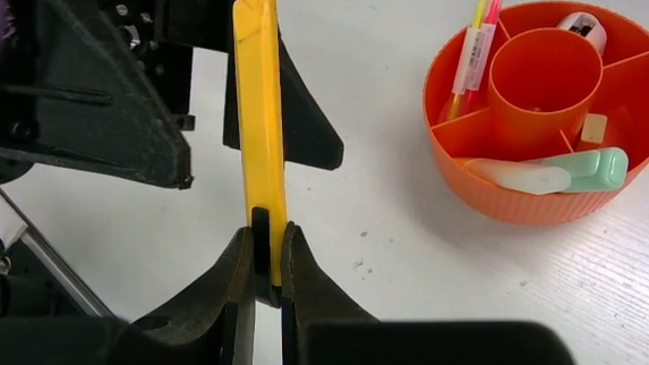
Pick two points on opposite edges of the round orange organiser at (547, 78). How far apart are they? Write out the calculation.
True span ~ 15.8 cm
Opposite edges: (536, 2), (536, 225)
Span in the image = 225 - 2 = 223 px
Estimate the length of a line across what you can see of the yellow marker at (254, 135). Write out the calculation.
True span ~ 1.2 cm
Opposite edges: (240, 136), (281, 134)
Span in the image = sqrt((281 - 240)**2 + (136 - 134)**2) = 41 px
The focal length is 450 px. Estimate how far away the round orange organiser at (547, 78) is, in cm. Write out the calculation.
Distance from the camera = focal length * true span / span in the image = 450 * 15.8 / 223 = 31.9 cm
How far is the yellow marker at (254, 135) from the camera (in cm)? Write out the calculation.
Distance from the camera = focal length * true span / span in the image = 450 * 1.2 / 41 = 13.2 cm
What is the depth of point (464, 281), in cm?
35.1
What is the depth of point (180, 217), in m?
0.470
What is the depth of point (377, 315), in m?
0.365
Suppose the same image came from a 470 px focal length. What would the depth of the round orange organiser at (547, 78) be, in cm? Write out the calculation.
Distance from the camera = focal length * true span / span in the image = 470 * 15.8 / 223 = 33.3 cm
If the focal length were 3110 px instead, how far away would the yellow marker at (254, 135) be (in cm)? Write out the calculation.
Distance from the camera = focal length * true span / span in the image = 3110 * 1.2 / 41 = 91.0 cm
